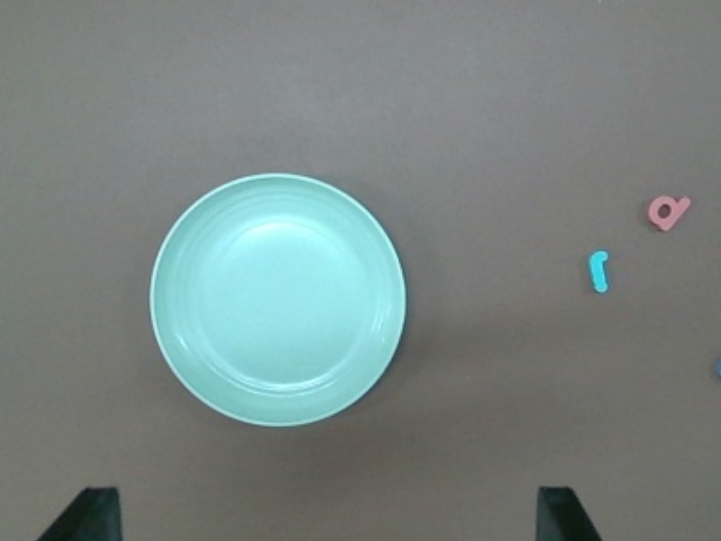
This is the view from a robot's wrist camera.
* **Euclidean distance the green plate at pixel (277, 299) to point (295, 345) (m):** 0.039
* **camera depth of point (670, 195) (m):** 0.563
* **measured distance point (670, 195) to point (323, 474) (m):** 0.363
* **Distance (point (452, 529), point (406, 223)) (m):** 0.256
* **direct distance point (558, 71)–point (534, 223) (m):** 0.123
